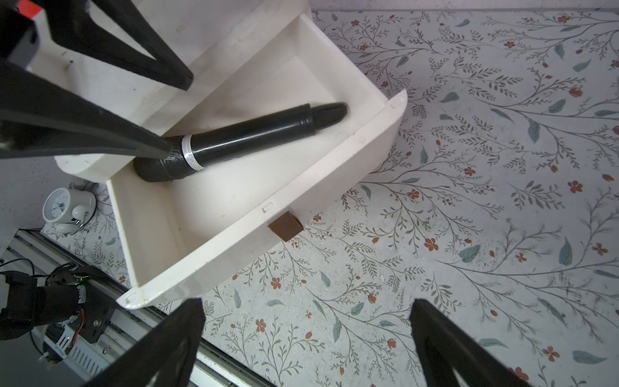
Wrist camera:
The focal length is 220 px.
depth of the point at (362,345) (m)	0.31
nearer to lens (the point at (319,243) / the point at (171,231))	point at (171,231)
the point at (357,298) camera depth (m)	0.33
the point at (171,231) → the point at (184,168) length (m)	0.06
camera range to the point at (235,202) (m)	0.24
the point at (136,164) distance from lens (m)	0.23
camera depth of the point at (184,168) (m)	0.24
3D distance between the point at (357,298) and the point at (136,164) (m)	0.33
